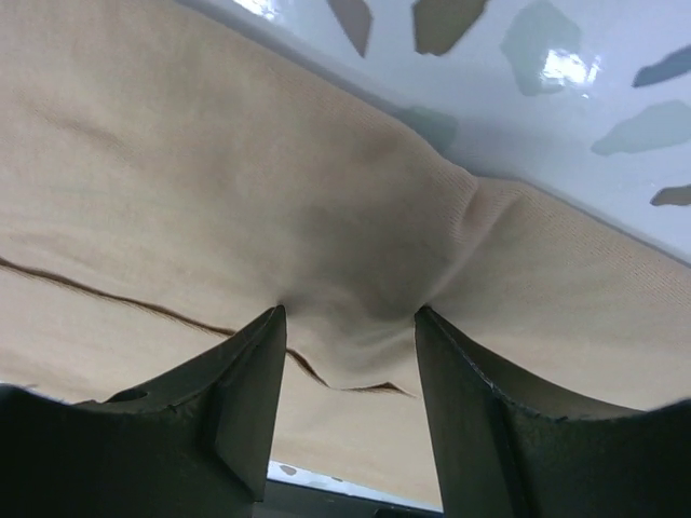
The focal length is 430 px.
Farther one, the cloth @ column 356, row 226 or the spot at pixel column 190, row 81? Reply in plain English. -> It's the cloth @ column 356, row 226.
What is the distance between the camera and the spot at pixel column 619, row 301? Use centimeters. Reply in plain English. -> The camera is 13 centimetres from the spot at pixel column 619, row 301.
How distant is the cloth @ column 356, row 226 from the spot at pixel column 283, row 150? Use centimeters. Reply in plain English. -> Roughly 3 centimetres.
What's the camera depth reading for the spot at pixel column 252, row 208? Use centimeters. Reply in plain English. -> Somewhere near 12 centimetres.
